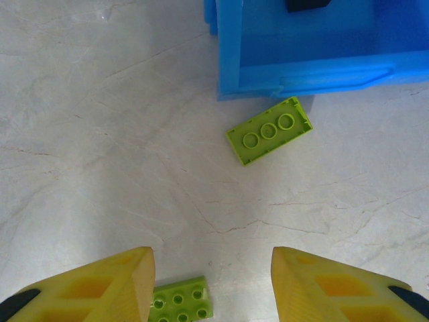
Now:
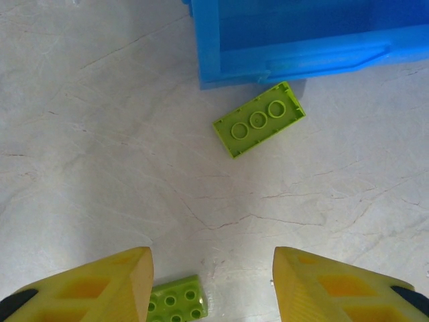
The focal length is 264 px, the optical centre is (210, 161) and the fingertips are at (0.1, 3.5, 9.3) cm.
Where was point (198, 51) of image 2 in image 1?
[220, 66]
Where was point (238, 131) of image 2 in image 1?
[250, 141]
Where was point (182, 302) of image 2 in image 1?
[189, 301]
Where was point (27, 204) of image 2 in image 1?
[48, 200]
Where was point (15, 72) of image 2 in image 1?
[46, 78]
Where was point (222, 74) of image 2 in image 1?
[239, 87]
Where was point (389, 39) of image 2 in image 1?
[392, 62]
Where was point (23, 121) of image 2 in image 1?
[50, 123]
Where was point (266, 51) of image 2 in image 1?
[280, 68]
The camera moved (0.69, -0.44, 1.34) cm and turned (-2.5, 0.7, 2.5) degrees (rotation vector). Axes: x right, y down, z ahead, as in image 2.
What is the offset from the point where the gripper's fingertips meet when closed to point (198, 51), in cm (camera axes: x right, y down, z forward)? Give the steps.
In image 1: (220, 66)
Lens distortion: small
Without the rotation = (220, 66) rotated by (2.5, -0.7, -2.5) degrees = (212, 53)
Shift in x = 212 - 198 = 14 px
Pixels from centre = 212 - 210 = 2 px
Depth = (focal length * move right - pixels from centre * move ahead) / shift = (264 * 0.69 - 2 * 1.34) / 14 = (182.16 - 2.68) / 14 = 179.48 / 14 = 12.8 cm
Right of the camera = (x - centre x) * depth / focal length = (198 - 210) * 12.8 / 264 = -0.6 cm
Down from the camera = (y - centre y) * depth / focal length = (51 - 161) * 12.8 / 264 = -5.3 cm
From the fingertips = (right, down, depth) - fingertips = (-0.6, -5.3, 12.8) - (0.1, 3.5, 9.3) = (-0.7, -8.8, 3.5) cm
Would closing now pinch that exact spot? no
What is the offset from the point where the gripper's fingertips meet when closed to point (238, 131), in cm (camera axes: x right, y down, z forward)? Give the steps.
In image 1: (250, 141)
Lens distortion: small
Without the rotation = (250, 141) rotated by (2.5, -0.7, -2.5) degrees = (246, 128)
Shift in x = 246 - 238 = 8 px, too small to triangulate
Depth by eye: about 20.1 cm
Right of the camera = (x - centre x) * depth / focal length = (238 - 210) * 20.1 / 264 = 2.1 cm
Down from the camera = (y - centre y) * depth / focal length = (131 - 161) * 20.1 / 264 = -2.3 cm
From the fingertips = (right, down, depth) - fingertips = (2.1, -2.3, 20.1) - (0.1, 3.5, 9.3) = (2.0, -5.8, 10.8) cm
Would closing now pinch that exact spot? no
